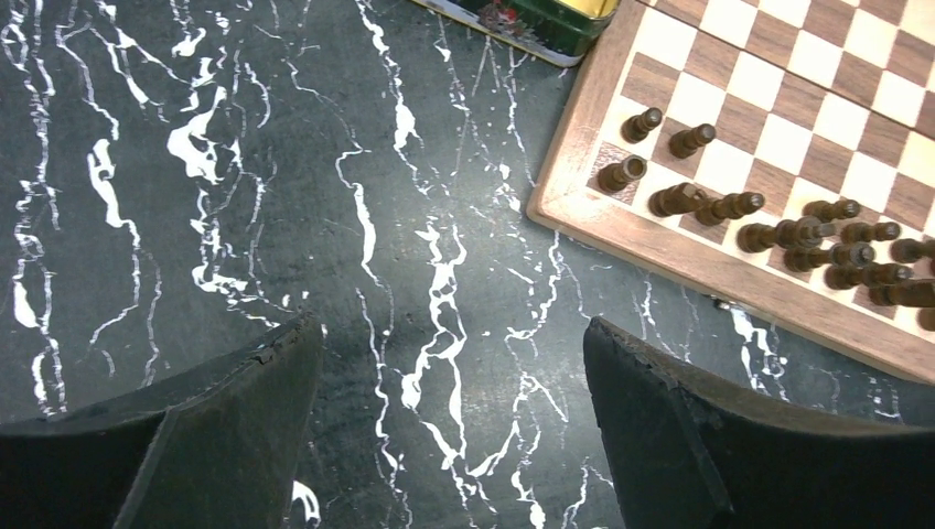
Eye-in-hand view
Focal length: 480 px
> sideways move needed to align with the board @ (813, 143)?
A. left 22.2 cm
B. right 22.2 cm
B. right 22.2 cm
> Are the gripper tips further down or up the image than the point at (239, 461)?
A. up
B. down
A. up
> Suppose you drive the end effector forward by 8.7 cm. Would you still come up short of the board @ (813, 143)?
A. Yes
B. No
A. Yes
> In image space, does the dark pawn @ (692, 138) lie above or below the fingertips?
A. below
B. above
B. above
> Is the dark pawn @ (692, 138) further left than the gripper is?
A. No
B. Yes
A. No
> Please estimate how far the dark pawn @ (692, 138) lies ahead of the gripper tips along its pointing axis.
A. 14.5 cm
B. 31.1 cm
A. 14.5 cm
